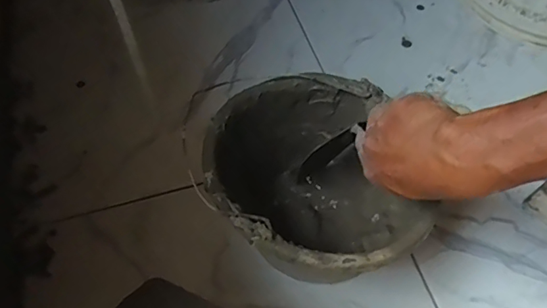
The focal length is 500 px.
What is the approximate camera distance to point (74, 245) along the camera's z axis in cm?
64.0

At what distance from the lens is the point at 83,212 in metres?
0.66

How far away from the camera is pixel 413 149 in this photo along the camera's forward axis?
14.31 inches

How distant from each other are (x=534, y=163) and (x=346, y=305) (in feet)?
1.10

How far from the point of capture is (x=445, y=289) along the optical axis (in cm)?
58.9

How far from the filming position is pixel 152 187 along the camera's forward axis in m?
0.68

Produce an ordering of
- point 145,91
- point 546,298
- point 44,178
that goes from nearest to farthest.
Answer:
point 546,298, point 44,178, point 145,91

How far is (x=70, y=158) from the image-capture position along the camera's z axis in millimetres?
718

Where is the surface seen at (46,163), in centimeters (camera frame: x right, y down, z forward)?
(-32.4, 1.4, 71.2)

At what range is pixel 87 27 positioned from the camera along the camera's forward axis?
0.85m

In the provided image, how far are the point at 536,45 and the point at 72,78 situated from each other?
746mm

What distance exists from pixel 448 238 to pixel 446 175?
317mm

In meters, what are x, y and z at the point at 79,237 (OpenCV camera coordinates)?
(-0.251, 0.108, 0.645)

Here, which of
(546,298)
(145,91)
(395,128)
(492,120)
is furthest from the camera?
(145,91)

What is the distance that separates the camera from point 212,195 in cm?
49.3

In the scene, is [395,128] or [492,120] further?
[395,128]

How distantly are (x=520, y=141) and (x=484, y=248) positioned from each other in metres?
0.35

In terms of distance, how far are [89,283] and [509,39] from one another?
72.8cm

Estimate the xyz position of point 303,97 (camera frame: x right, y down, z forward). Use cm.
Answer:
(3.5, -6.6, 58.6)

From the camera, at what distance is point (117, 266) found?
61.7 centimetres

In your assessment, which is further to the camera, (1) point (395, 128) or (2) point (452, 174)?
(1) point (395, 128)

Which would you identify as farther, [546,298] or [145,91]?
[145,91]

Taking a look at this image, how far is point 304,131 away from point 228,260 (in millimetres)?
184
